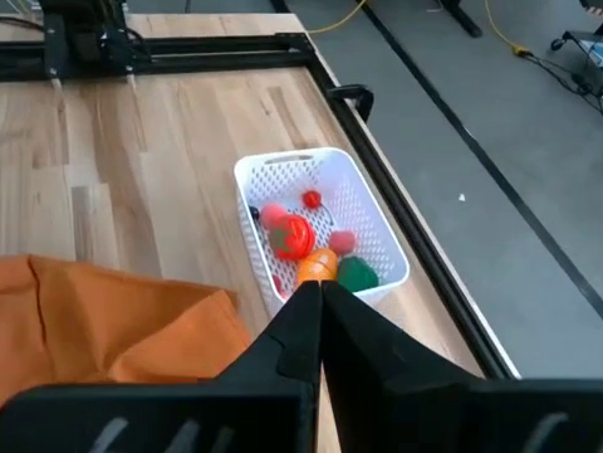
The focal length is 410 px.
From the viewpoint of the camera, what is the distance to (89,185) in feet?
1.648

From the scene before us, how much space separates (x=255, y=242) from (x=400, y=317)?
19.5 centimetres

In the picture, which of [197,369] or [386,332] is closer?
[386,332]

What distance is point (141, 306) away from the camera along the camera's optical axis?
404 millimetres

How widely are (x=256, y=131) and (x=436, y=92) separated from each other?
80.86 inches

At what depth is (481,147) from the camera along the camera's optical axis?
85.35 inches

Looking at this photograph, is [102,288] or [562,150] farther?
[562,150]

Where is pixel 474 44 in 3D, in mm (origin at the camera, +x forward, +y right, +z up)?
(2845, 1186, 1249)

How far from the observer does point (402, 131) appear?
2.107 metres

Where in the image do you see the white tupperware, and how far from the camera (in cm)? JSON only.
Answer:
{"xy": [290, 160], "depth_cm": 49.8}

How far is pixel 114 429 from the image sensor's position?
3.6 centimetres

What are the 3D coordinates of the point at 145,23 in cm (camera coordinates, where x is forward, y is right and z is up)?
(72.3, -28.2, 36.5)

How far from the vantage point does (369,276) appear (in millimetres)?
457

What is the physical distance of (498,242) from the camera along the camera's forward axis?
1.794 m

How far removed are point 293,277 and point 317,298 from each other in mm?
389

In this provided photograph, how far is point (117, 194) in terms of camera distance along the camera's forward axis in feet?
1.651

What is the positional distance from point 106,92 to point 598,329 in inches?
74.38

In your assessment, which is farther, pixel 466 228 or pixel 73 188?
pixel 466 228
